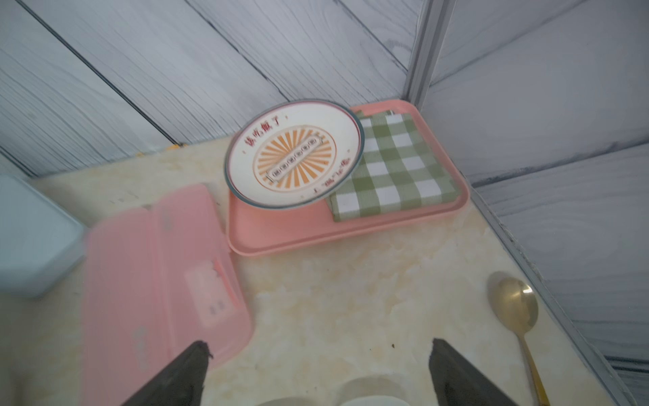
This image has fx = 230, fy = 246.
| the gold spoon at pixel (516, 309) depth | 22.3 cm |
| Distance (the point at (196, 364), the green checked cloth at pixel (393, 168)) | 27.0 cm |
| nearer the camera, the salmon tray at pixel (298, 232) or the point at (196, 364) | the point at (196, 364) |
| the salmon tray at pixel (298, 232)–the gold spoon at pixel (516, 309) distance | 23.3 cm |
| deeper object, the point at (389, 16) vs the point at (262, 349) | the point at (389, 16) |
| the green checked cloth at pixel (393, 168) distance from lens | 28.9 cm |
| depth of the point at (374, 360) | 20.7 cm |
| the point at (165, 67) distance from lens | 31.6 cm |
